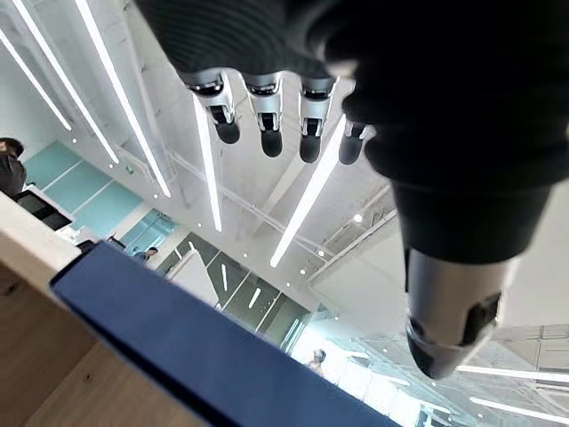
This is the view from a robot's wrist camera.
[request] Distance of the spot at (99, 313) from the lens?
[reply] About 0.152 m.
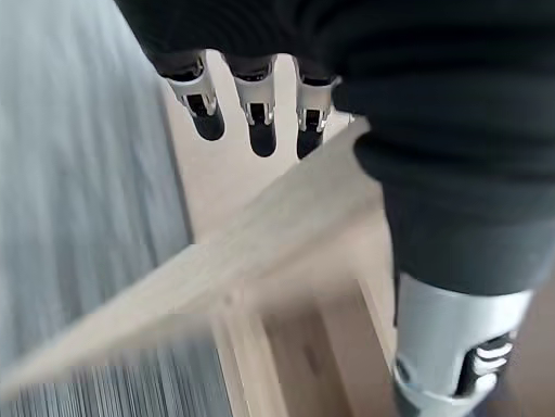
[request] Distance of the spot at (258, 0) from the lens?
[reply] About 0.069 m.
